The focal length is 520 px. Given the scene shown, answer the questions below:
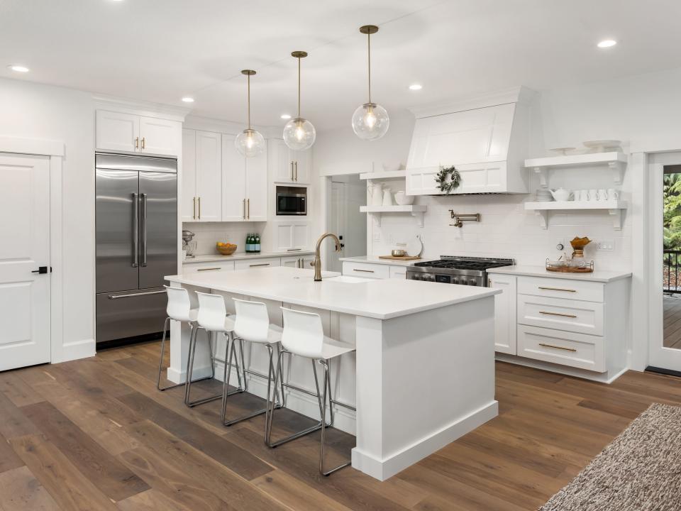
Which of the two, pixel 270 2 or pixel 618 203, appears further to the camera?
pixel 618 203

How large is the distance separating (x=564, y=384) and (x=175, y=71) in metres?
4.20

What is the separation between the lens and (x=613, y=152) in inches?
176

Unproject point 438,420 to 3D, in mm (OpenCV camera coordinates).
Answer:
(593, 995, 3145)

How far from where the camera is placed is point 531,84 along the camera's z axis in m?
4.89

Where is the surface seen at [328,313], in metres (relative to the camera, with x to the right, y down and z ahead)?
(-0.08, 0.39, 3.48)

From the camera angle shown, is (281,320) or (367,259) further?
(367,259)

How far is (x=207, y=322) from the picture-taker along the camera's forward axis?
3674mm

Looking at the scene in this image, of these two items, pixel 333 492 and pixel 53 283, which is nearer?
pixel 333 492

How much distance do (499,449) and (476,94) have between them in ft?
11.3

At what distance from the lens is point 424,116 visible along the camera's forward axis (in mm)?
5746

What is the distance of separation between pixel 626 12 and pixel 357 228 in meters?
4.99

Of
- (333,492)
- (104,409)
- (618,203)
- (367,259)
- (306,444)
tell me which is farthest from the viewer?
(367,259)

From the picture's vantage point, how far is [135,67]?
4336 mm

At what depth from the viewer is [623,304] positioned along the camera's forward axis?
4.62 m

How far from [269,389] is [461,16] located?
8.56 feet

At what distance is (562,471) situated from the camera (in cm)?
283

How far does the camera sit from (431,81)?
4.75 meters

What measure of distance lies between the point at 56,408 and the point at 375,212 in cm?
412

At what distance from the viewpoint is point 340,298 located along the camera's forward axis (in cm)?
318

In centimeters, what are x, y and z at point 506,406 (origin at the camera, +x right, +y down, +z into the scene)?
(121, 110, 380)

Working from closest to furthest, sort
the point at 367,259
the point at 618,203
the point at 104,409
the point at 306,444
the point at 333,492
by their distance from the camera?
the point at 333,492, the point at 306,444, the point at 104,409, the point at 618,203, the point at 367,259

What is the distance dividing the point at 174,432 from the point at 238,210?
385cm
